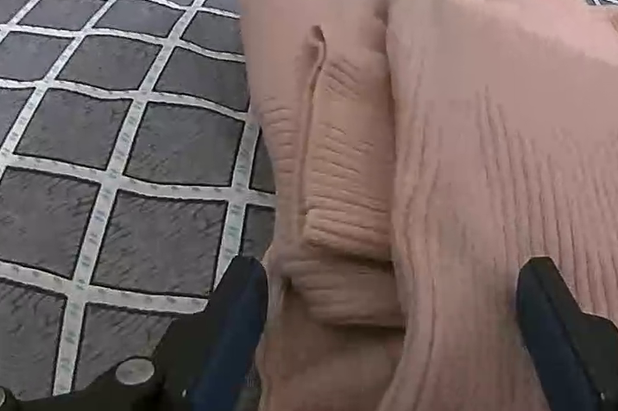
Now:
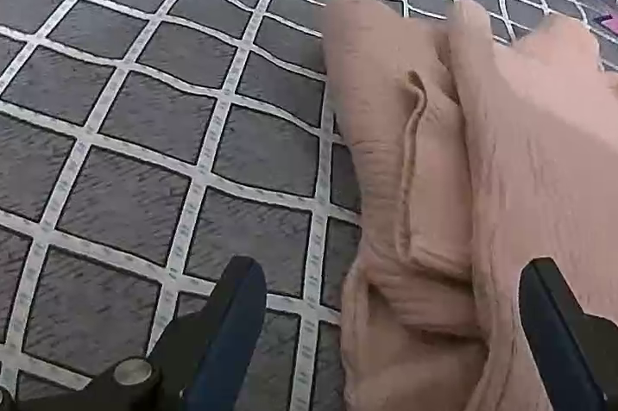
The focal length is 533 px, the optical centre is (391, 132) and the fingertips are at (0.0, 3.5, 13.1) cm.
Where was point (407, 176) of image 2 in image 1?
[303, 141]
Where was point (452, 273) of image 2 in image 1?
[363, 251]
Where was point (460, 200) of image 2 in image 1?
[381, 164]
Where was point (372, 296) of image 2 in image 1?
[287, 289]
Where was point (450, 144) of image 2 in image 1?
[369, 100]
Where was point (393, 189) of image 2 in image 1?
[293, 161]
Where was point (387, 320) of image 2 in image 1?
[302, 314]
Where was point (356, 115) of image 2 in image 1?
[263, 87]
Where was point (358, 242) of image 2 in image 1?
[273, 228]
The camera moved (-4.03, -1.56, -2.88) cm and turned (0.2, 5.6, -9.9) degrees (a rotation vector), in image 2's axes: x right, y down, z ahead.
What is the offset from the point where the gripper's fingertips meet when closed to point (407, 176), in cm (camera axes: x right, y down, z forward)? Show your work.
In image 1: (303, 141)
Lens distortion: small
Corrected for the turn = (303, 141) rotated by (-0.2, -5.6, 9.9) degrees = (248, 123)
Parallax in x = 248 − 407 = -159 px
Pixels from centre = 248 − 391 = -143 px
Depth = (focal length × move right − pixels from centre × move ahead) / parallax = (533 × (-4.03) − (-143) × (-2.88)) / (-159) = (-2147.99 − 411.84) / (-159) = -2559.83 / (-159) = 16.1 cm
Right of the camera = (x − centre x) × depth / focal length = (407 − 391) × 16.1 / 533 = 0.5 cm
Down from the camera = (y − centre y) × depth / focal length = (176 − 132) × 16.1 / 533 = 1.3 cm
Offset = (right, down, depth) − fingertips = (0.5, 1.3, 16.1) − (0.0, 3.5, 13.1) = (0.5, -2.2, 3.0) cm
Would the fingertips close on that exact spot? no
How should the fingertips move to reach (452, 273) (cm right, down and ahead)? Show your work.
In image 1: (363, 251)
Lens distortion: small
Corrected for the turn = (363, 251) rotated by (-0.2, -5.6, 9.9) degrees = (290, 243)
Parallax in x = 290 − 452 = -162 px
Pixels from centre = 290 − 391 = -101 px
Depth = (focal length × move right − pixels from centre × move ahead) / parallax = (533 × (-4.03) − (-101) × (-2.88)) / (-162) = (-2147.99 − 290.88) / (-162) = -2438.87 / (-162) = 15.1 cm
Right of the camera = (x − centre x) × depth / focal length = (452 − 391) × 15.1 / 533 = 1.7 cm
Down from the camera = (y − centre y) × depth / focal length = (273 − 132) × 15.1 / 533 = 4.0 cm
Offset = (right, down, depth) − fingertips = (1.7, 4.0, 15.1) − (0.0, 3.5, 13.1) = (1.7, 0.5, 2.0) cm
Would the fingertips close on that exact spot? no
